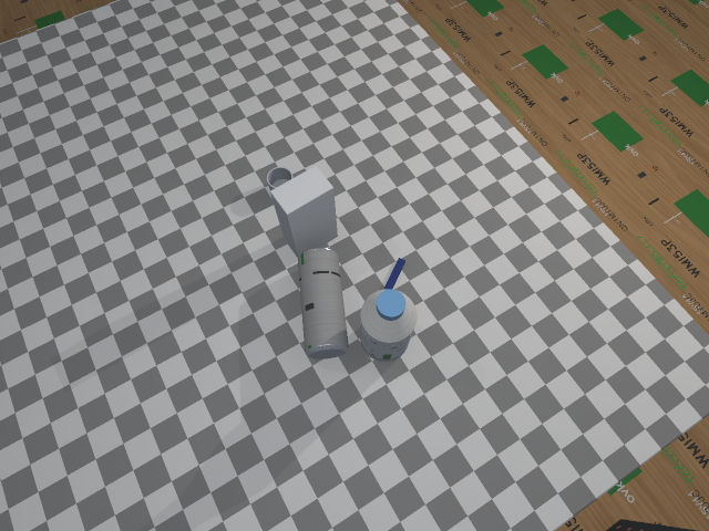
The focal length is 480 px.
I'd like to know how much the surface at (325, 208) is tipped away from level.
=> About 90°.
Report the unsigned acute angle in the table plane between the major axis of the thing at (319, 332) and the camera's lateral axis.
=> About 83°.
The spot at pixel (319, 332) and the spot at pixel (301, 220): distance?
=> About 13 cm.
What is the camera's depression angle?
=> About 66°.
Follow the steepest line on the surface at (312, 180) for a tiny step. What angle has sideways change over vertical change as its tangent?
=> About 90°.
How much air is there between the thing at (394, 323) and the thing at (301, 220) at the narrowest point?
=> About 12 cm.
